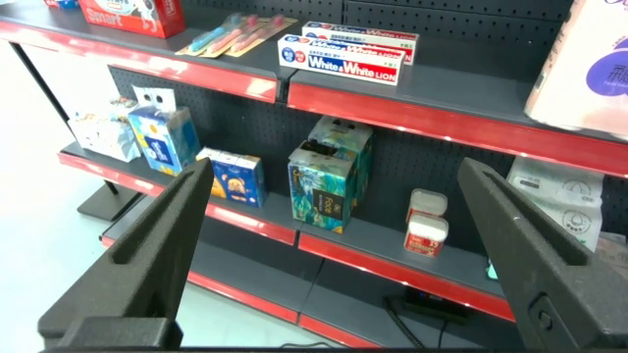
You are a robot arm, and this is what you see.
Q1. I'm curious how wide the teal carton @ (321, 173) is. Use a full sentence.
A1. From the image, the width of the teal carton @ (321, 173) is estimated at 14.1 centimetres.

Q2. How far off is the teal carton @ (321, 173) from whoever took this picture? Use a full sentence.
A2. Seen from the camera, the teal carton @ (321, 173) lies at a depth of 66.1 centimetres.

